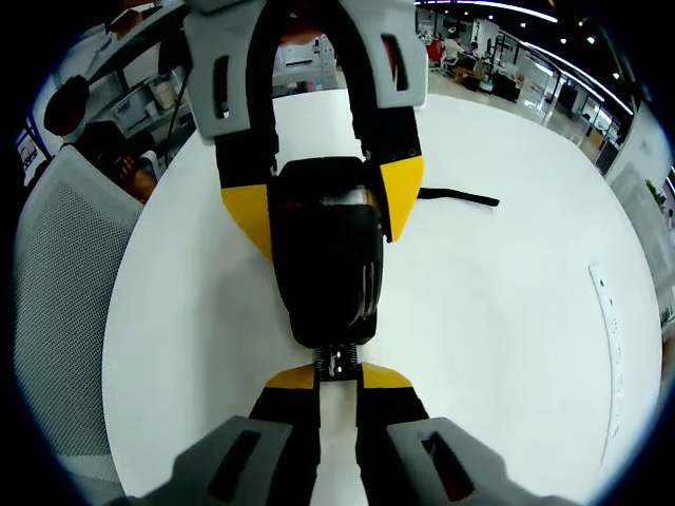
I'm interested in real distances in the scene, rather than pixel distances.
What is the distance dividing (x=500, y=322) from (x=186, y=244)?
279mm

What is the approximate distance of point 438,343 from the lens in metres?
0.126

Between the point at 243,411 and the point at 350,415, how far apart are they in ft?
0.226

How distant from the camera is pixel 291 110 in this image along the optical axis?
0.313m

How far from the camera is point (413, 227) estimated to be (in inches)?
6.79

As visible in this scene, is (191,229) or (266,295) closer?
(266,295)

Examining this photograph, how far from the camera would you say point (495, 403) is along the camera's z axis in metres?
0.099

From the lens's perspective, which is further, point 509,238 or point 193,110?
point 509,238

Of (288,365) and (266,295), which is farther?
(266,295)

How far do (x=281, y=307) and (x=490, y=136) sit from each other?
39.9 cm

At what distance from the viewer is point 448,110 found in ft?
1.022

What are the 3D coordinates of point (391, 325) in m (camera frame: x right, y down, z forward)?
(0.034, 0.042, 0.135)

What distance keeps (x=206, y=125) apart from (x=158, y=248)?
183mm

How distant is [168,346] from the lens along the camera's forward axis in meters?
0.129

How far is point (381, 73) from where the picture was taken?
6.2cm

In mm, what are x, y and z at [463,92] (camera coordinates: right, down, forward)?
(2042, -2753, 2414)

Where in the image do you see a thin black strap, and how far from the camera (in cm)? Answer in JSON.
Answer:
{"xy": [459, 196], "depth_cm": 18.4}

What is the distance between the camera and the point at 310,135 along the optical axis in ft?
0.842
